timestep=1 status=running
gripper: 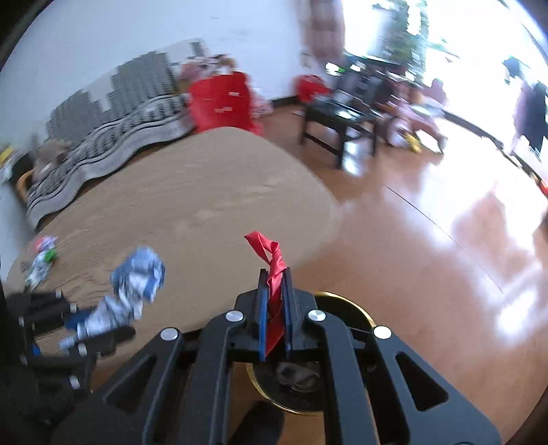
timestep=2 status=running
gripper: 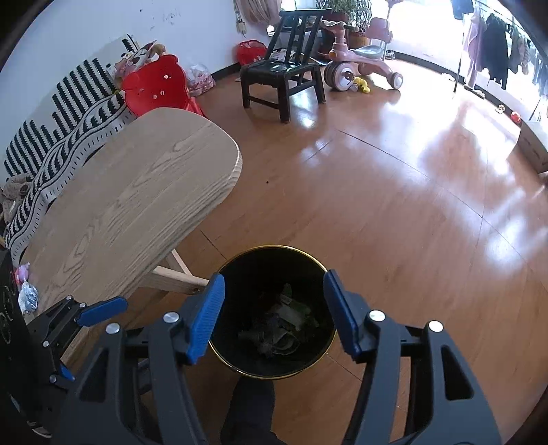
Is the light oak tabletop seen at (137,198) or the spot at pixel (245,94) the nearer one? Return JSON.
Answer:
{"result": "light oak tabletop seen at (137,198)"}
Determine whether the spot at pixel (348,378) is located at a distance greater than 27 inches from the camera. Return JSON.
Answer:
{"result": false}
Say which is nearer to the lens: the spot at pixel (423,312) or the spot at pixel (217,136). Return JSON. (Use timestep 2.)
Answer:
{"result": "spot at pixel (217,136)"}
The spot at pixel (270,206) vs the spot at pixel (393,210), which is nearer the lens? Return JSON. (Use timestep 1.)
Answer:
{"result": "spot at pixel (270,206)"}
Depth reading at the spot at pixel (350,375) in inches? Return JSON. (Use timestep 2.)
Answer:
{"result_in": 17.5}
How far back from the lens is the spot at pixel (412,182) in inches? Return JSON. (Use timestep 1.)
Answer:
{"result_in": 39.6}
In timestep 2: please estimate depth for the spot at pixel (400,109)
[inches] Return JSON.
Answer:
{"result_in": 41.1}
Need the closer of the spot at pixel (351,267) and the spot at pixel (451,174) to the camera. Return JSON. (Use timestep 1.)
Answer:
{"result": "spot at pixel (351,267)"}
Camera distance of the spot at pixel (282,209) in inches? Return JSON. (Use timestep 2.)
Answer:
{"result_in": 30.0}
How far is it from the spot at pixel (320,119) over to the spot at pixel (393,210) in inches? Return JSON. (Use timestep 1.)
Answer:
{"result_in": 26.5}
